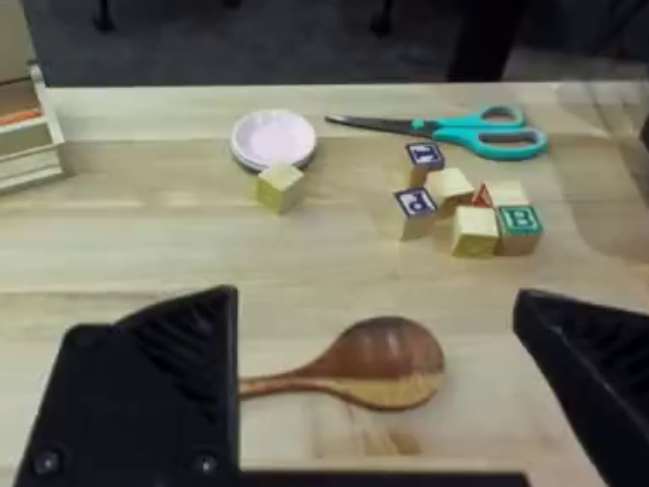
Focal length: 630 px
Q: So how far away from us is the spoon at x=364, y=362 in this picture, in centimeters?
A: 45.1 cm
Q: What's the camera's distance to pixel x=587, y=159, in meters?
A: 0.639 m
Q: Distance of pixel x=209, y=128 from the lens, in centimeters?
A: 62.0 cm
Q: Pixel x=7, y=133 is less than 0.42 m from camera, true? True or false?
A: False
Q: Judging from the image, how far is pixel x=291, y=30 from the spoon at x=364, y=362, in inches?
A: 85.5 in
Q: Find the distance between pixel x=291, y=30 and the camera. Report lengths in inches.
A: 95.3 in
